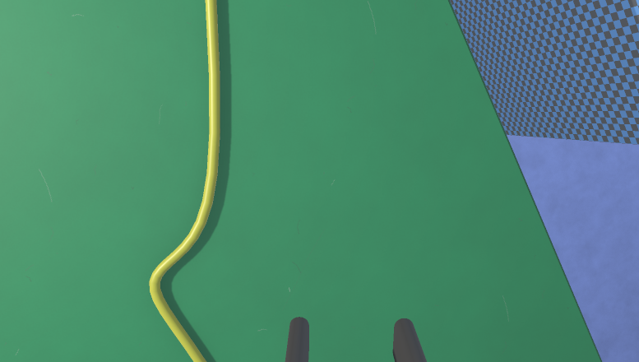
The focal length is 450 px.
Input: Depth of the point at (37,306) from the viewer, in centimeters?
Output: 24.7
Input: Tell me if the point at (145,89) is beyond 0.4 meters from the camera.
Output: no
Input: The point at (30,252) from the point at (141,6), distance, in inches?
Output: 5.7
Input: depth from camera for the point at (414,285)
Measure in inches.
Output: 11.0
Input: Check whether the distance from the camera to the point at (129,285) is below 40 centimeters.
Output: yes
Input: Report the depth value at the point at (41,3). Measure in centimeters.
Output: 22.7
